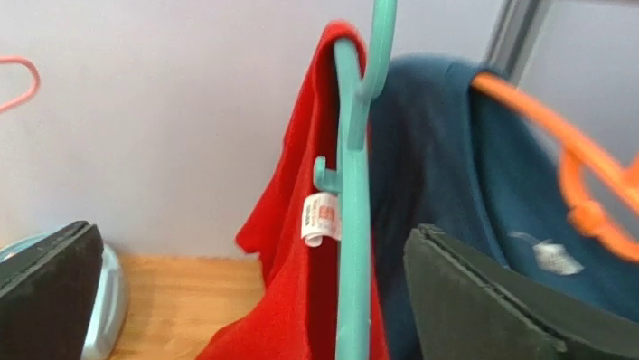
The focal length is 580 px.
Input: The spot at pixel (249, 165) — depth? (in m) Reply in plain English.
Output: Seen from the camera, the spot at pixel (249, 165) lies at a depth of 0.664 meters.
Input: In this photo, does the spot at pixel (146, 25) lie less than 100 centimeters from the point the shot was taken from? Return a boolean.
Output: True
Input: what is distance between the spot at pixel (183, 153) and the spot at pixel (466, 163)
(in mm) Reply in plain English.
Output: The vector from the spot at pixel (183, 153) to the spot at pixel (466, 163) has a length of 414 millimeters.
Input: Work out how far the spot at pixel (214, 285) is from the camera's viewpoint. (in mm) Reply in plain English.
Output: The camera sees the spot at pixel (214, 285) at a depth of 744 millimeters.
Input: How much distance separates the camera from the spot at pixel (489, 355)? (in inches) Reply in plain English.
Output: The depth of the spot at pixel (489, 355) is 4.0 inches.
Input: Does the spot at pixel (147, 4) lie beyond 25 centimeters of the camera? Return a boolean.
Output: True
